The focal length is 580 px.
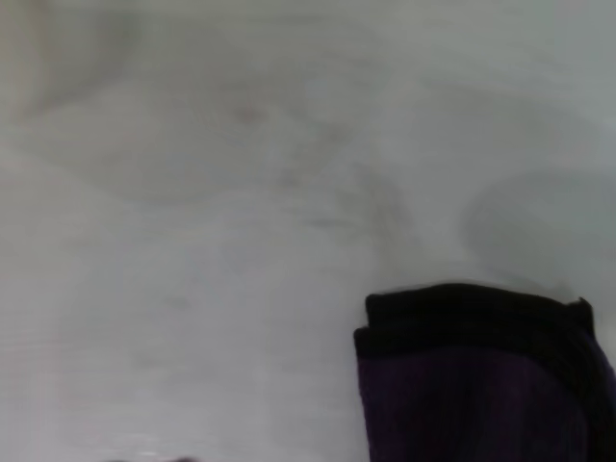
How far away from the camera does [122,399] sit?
0.205 m

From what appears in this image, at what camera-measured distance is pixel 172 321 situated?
206mm

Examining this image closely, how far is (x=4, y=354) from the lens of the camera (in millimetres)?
210

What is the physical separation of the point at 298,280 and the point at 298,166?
0.041 metres

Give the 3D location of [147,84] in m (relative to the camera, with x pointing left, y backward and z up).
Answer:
(0.061, -0.214, 0.054)

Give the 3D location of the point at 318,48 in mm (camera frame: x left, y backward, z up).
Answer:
(-1, -212, 67)

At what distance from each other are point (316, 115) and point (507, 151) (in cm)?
7.0

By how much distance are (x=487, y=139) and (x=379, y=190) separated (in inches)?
1.69

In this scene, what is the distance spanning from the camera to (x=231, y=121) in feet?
0.689

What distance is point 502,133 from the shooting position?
0.210 meters

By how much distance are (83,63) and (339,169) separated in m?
0.101

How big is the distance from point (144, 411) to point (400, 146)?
0.129 metres

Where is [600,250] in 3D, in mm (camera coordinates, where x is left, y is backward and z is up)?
(-100, -207, -6)

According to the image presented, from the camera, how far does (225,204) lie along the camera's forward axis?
0.208 metres

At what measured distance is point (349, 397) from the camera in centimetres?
20.2

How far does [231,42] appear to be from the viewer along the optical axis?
212mm

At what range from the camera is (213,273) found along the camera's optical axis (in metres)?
0.207

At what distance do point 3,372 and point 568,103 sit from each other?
0.224m
